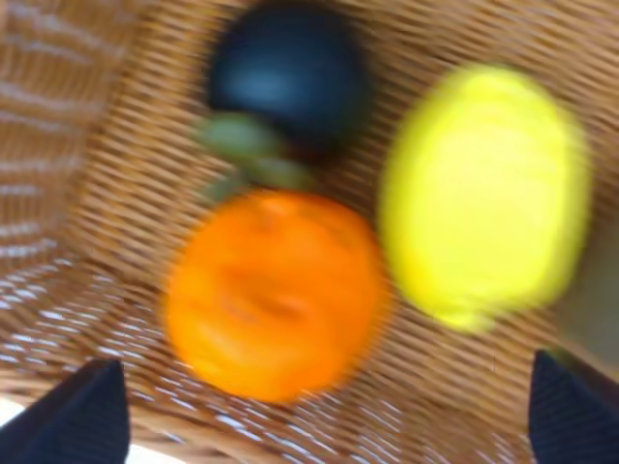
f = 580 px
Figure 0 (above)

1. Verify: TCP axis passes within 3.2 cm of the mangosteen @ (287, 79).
No
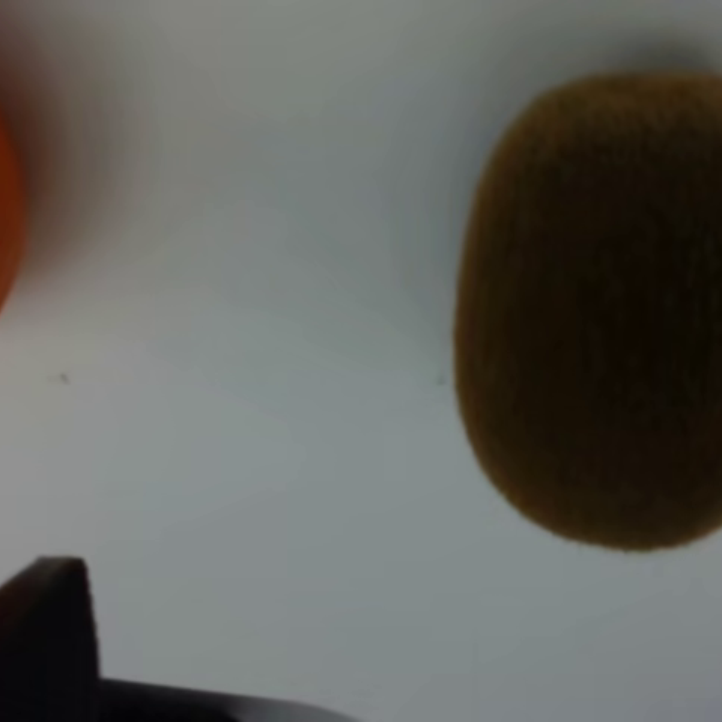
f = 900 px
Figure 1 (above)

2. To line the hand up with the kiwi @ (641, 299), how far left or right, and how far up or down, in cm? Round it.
3 cm to the right and 3 cm up
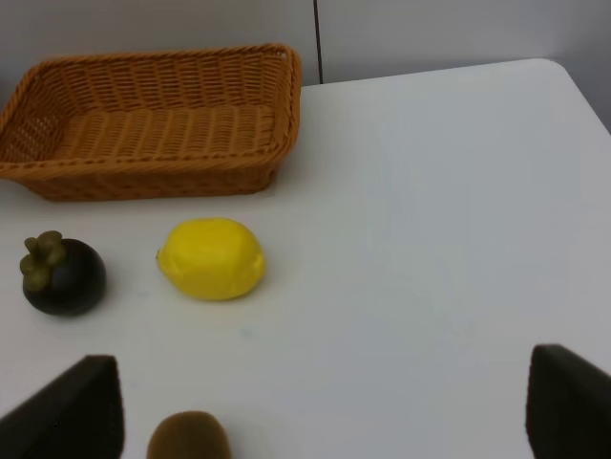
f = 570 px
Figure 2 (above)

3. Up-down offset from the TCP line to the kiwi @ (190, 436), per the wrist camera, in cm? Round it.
17 cm down
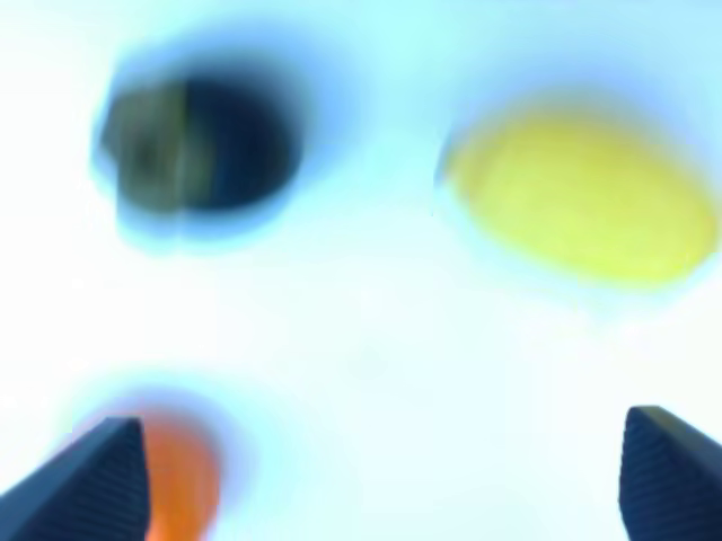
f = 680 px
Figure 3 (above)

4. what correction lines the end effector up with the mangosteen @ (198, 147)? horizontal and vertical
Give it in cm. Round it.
5 cm to the left and 3 cm up
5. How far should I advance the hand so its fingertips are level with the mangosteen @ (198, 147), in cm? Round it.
Roughly 10 cm
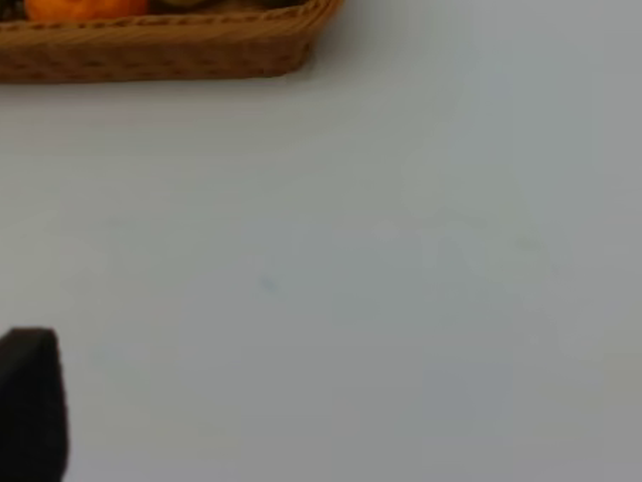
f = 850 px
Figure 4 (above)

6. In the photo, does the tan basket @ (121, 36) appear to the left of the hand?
Yes
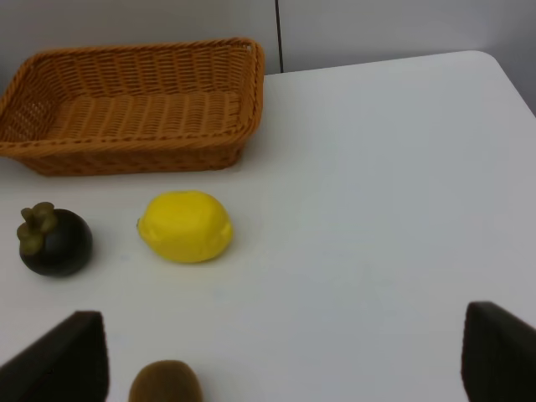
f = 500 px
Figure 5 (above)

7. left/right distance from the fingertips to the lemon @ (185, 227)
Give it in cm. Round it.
7 cm to the left
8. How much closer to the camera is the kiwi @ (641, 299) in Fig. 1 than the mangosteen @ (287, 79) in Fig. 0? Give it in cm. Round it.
6 cm
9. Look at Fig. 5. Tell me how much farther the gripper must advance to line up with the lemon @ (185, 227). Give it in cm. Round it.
Roughly 30 cm
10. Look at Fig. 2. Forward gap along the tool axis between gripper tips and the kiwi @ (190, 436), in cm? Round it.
Roughly 17 cm
